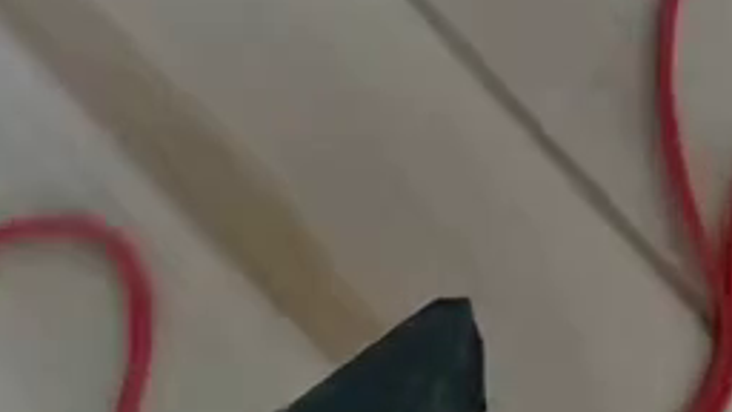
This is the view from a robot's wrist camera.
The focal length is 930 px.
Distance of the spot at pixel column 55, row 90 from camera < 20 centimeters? yes
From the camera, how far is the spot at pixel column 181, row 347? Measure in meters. ~0.143 meters
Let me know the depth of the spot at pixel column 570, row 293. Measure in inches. ~5.2 inches
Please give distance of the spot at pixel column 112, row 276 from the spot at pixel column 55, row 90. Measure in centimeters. ~2.7 centimeters
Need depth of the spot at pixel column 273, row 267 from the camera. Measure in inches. ~5.5 inches
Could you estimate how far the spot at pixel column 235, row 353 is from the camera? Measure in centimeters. ~14.1 centimeters
